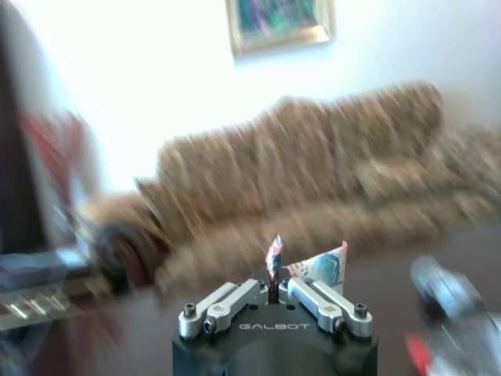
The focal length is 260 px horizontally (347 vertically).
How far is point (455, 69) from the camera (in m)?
1.99
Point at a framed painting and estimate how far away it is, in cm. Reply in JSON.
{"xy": [261, 23], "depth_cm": 201.7}
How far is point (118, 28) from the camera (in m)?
2.06
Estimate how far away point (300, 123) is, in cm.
179.6
